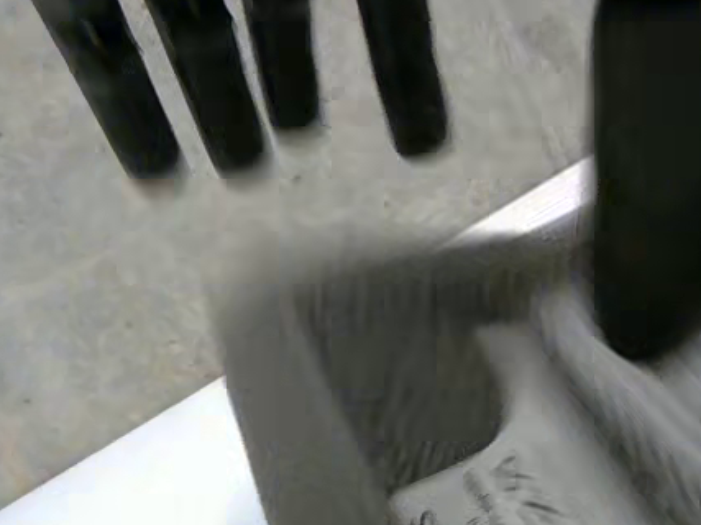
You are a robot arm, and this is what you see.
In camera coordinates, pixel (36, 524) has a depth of 15.4 inches.
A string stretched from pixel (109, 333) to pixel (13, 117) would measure 6.2 inches.
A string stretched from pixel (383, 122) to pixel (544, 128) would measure 5.5 inches.
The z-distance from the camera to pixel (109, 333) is 18.1 inches.
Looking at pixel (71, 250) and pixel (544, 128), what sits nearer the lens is pixel (71, 250).
